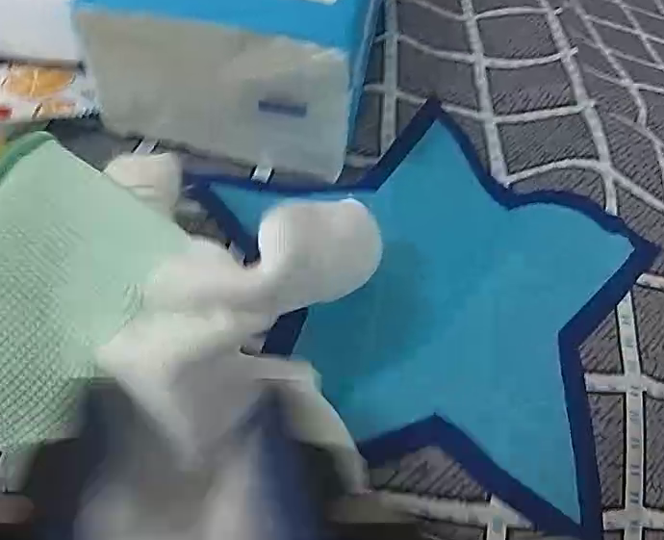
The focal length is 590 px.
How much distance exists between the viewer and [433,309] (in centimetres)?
16.9

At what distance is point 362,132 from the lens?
0.699 feet

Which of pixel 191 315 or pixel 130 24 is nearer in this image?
pixel 191 315

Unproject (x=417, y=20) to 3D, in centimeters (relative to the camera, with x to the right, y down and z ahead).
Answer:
(4.5, -11.6, 26.5)

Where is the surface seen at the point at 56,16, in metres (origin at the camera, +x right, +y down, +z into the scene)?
(-0.100, -0.097, 0.191)

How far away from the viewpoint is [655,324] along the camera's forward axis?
0.576 ft

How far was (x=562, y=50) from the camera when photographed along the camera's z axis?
25.2cm

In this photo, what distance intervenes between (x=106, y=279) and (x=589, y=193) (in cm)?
16.2

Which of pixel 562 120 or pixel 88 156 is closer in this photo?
pixel 88 156

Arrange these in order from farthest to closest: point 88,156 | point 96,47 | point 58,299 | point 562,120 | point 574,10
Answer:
point 574,10
point 562,120
point 88,156
point 96,47
point 58,299

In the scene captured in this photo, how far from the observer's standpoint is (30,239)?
11.6 cm

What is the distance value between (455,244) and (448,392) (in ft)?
0.164

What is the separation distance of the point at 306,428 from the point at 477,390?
0.218 feet

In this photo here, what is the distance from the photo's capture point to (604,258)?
18.4cm

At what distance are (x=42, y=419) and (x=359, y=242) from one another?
84 mm

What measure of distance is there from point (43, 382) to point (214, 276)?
0.043 metres

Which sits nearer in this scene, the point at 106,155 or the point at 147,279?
the point at 147,279

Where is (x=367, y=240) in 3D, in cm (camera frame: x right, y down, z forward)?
(0.9, -0.7, 14.6)

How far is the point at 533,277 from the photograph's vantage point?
0.582 feet

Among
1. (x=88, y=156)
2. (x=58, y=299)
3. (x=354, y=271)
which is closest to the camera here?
(x=58, y=299)

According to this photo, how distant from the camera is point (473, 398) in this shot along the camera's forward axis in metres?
0.154

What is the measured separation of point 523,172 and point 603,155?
3.6 cm

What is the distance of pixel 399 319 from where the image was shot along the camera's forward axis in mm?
166
